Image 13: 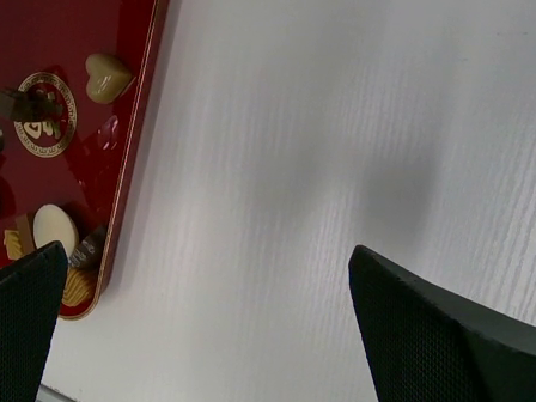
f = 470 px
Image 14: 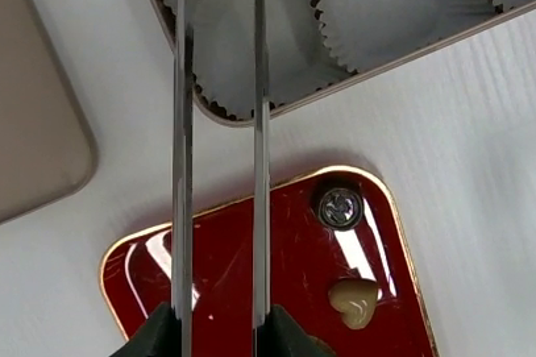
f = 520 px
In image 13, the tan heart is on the left.
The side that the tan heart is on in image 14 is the right.
